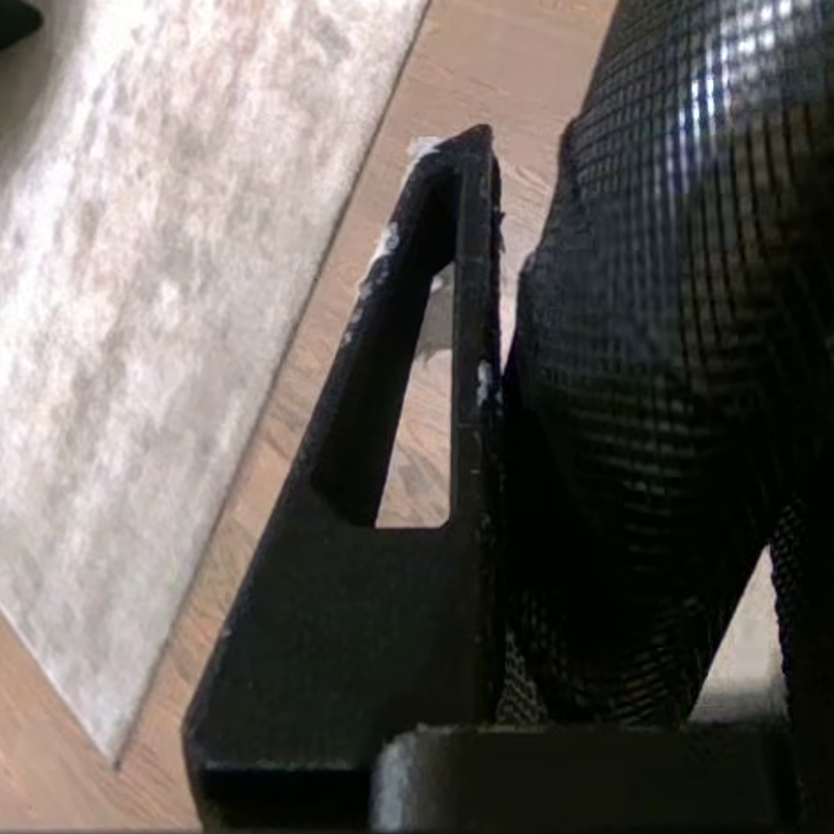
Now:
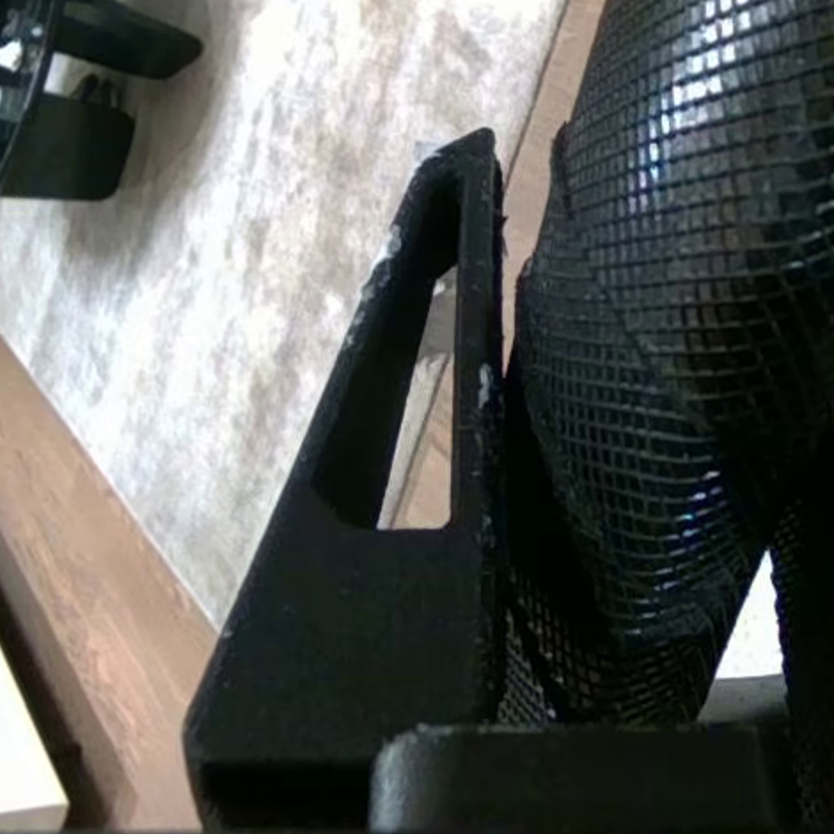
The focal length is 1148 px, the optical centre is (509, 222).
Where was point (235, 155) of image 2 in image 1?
[71, 134]
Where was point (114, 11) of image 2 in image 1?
out of view
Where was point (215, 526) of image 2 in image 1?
[24, 523]
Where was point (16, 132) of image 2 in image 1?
out of view
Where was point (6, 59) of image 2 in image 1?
out of view
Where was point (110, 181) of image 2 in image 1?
out of view
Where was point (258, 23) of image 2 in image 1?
out of view
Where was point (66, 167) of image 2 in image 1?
out of view
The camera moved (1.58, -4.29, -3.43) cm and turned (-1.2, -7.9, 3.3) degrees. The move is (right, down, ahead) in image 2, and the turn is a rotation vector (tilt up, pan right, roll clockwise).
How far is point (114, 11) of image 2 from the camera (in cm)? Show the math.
Same point in image 1: out of view, so can't triangulate
Depth by eye ≈ 265.3 cm
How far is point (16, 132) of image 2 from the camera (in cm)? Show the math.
Same point in image 1: out of view, so can't triangulate
Depth by eye ≈ 244.0 cm
